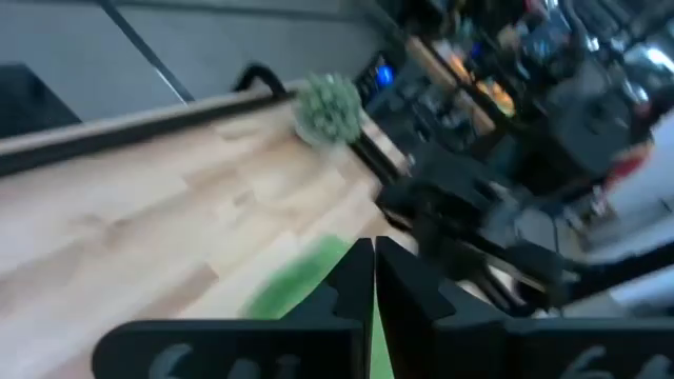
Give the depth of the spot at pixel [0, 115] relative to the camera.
Looks like 64.7cm.
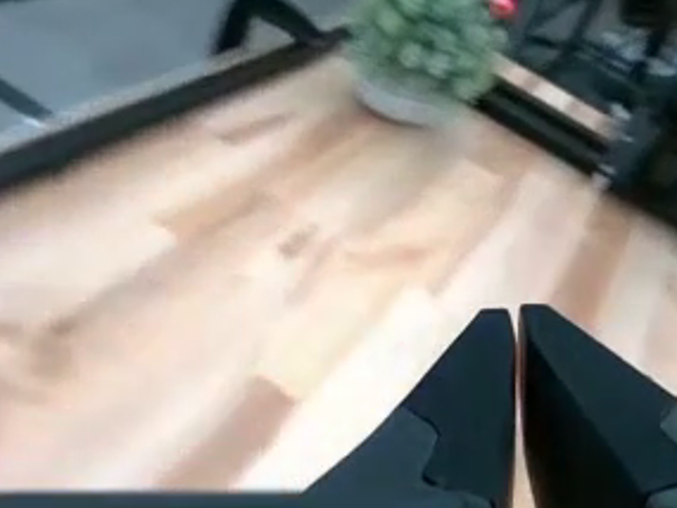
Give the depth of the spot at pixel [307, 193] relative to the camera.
Looks like 60.2cm.
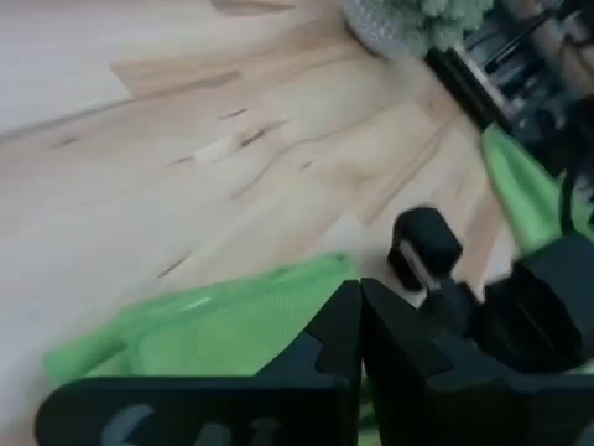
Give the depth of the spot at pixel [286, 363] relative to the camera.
Looks like 6.1cm.
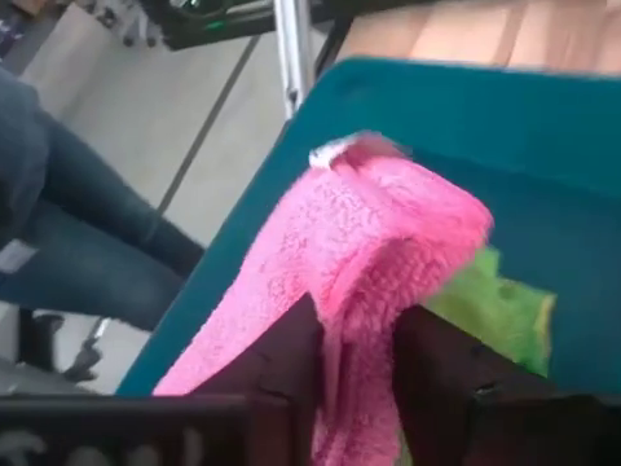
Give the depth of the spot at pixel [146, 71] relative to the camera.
Looks like 260.0cm.
